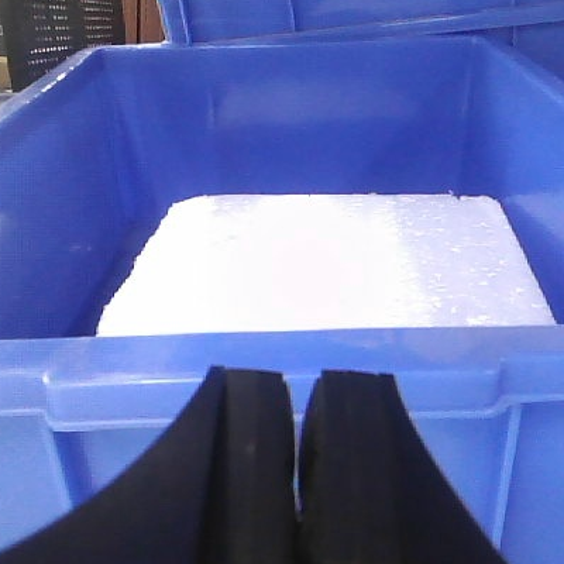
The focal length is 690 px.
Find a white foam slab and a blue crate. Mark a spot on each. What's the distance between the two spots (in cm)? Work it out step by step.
White foam slab: at (323, 260), depth ≈ 42.9 cm
Blue crate: at (295, 127), depth ≈ 62.0 cm
Gap across the image ≈ 12.0 cm
Depth gap = 62.0 - 42.9 = 19.1 cm
Total distance = √(gap across the image² + depth gap²) = √(12.0² + 19.1²) = 22.6 cm
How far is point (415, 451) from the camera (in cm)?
9.7
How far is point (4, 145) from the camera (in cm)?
38.9
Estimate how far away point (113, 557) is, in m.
0.070
